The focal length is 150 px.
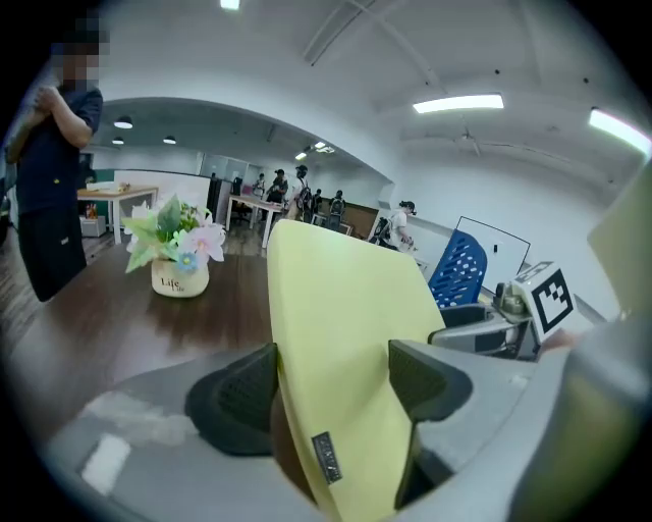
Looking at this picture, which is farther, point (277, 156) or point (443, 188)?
point (277, 156)

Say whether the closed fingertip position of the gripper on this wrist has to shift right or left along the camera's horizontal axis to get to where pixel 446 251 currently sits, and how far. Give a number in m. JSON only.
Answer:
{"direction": "right", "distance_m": 0.308}

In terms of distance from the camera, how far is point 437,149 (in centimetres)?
237.9

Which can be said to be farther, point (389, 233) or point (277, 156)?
point (277, 156)

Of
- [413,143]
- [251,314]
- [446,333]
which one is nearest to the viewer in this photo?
[446,333]

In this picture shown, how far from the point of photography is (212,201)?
1922 millimetres

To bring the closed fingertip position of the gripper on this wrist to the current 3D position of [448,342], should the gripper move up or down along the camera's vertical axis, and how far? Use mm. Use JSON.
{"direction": "down", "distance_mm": 24}

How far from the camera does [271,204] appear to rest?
2.672 meters

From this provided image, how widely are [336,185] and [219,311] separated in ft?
18.725

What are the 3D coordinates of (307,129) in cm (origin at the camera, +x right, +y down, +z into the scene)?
(-38.7, -219.7, 199.5)

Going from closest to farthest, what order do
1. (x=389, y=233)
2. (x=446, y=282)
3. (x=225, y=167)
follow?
(x=446, y=282) < (x=389, y=233) < (x=225, y=167)

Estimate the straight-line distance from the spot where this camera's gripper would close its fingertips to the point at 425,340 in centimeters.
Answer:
10.8

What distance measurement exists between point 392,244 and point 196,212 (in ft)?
8.104

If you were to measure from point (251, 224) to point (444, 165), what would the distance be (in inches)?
172.24

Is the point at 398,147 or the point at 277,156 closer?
the point at 398,147

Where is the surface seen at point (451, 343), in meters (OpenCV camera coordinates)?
(0.122, 0.078, 0.122)

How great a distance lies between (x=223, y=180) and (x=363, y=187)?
11.598 feet

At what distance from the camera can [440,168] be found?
2384 mm

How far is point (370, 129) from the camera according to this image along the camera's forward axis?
7.769ft

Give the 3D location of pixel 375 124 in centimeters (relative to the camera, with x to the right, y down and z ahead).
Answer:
(87.3, -278.7, 234.6)

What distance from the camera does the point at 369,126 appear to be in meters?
2.334

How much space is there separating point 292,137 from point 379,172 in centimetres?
383.8

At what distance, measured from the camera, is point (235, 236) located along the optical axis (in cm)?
262.4

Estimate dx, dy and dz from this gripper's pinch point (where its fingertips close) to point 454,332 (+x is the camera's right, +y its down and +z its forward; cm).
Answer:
(11.9, 1.6, 1.6)

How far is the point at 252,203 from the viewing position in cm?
235.9

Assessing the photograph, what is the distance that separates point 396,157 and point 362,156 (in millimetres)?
956

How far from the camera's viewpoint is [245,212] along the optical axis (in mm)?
3403
